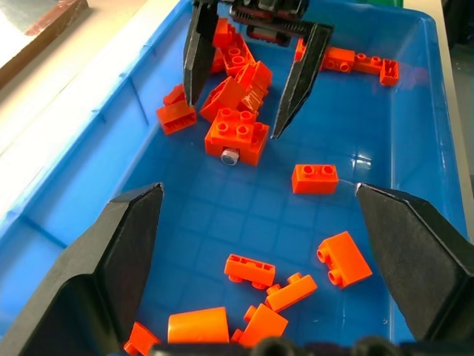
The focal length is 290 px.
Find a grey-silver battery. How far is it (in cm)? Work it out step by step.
Pixel: (229, 156)
Edges: (221, 152), (237, 160)
Size in the image = sqrt((237 - 221)**2 + (160 - 152)**2) = 18 px
Real size ~ 1.4 cm
Distance = focal length * real size / size in the image = 290 * 1.4 / 18 = 22.6 cm
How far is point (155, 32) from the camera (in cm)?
23.4
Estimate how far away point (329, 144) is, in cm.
24.8
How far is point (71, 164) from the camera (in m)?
0.171
